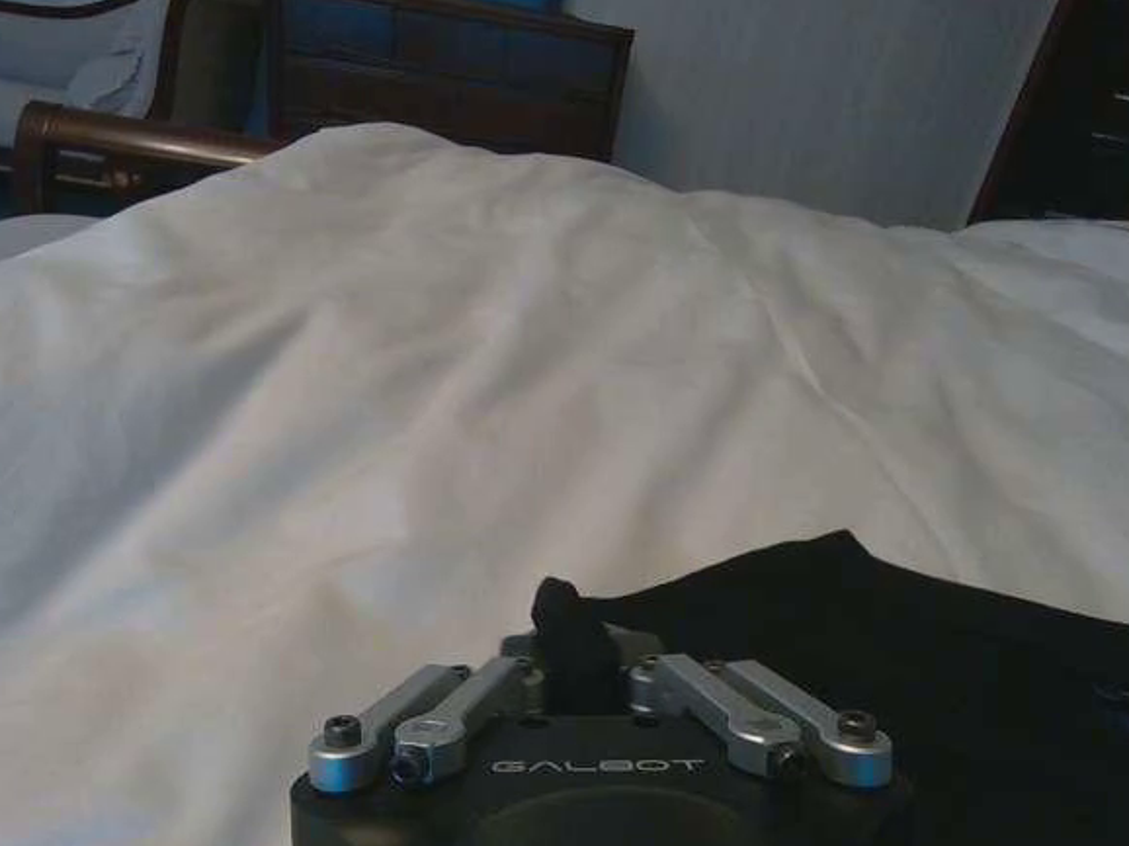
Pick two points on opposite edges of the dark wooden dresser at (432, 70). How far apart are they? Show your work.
Physical span ≈ 113.5 cm
Edge pixels: (270, 59), (624, 83)
Span in the image = √((624 - 270)² + (83 - 59)²) = 355 px
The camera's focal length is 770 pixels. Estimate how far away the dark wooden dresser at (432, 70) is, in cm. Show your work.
Distance from the camera = focal length · physical span / span in the image = 770 · 113.5 / 355 = 246.2 cm
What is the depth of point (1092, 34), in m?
2.703
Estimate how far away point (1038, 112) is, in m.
2.852
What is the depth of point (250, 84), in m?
2.686
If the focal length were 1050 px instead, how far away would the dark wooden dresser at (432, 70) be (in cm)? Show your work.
Distance from the camera = focal length · physical span / span in the image = 1050 · 113.5 / 355 = 335.7 cm
